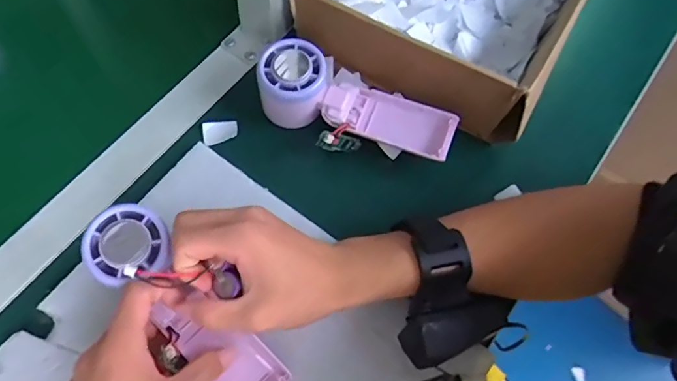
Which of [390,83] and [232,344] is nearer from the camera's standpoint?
[232,344]

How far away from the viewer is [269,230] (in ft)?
0.958

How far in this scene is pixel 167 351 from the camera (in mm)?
293

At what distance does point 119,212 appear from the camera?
30.7cm

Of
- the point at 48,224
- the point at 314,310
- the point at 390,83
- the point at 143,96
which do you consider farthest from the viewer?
the point at 143,96

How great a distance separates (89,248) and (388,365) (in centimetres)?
21.9

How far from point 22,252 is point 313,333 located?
23.5cm

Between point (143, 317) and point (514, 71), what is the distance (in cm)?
36.7

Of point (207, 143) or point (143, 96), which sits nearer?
point (207, 143)

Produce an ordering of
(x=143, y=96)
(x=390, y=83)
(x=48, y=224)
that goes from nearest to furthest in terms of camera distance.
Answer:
(x=48, y=224) < (x=390, y=83) < (x=143, y=96)

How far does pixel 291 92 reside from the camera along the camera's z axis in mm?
374

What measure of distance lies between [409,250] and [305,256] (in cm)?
7.0

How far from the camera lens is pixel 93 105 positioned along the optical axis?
783 millimetres

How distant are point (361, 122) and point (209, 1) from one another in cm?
32.8

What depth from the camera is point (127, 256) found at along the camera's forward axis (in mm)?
298

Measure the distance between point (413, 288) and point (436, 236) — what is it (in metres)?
0.037

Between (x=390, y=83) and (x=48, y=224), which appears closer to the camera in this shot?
(x=48, y=224)

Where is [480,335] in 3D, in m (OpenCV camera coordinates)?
(0.096, 0.099, 0.336)

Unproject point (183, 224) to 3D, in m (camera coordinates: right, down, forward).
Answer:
(-0.098, 0.021, 0.292)

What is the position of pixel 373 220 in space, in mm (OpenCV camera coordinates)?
(30, 27, 431)

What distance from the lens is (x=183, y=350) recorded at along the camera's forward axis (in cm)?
31.3

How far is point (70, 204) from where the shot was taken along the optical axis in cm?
37.0

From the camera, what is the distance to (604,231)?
34.8 cm
